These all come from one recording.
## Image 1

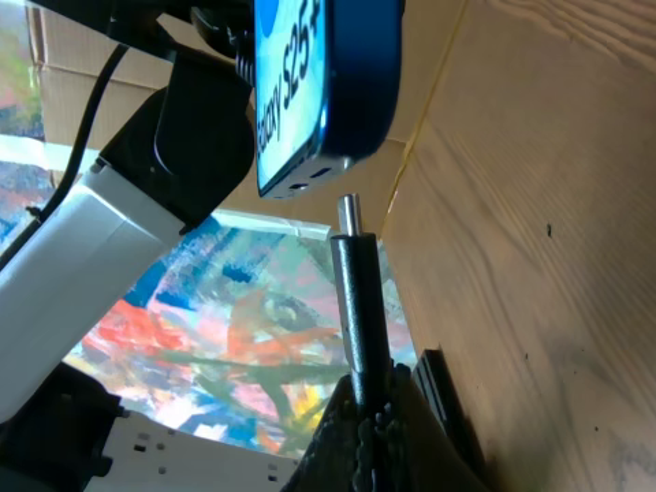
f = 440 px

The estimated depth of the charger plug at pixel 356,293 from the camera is 3.4 inches.
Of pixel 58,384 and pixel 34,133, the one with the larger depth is pixel 34,133.
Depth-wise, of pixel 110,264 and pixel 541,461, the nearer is pixel 110,264.
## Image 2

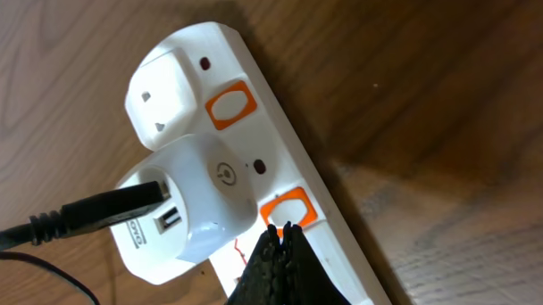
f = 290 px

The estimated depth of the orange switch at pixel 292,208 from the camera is 4.8 inches.
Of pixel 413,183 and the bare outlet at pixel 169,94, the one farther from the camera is the bare outlet at pixel 169,94.
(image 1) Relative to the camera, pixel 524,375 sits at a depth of 15.9 inches.
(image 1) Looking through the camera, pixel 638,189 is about 12.1 inches away.
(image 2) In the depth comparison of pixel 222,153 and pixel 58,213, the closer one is pixel 58,213.
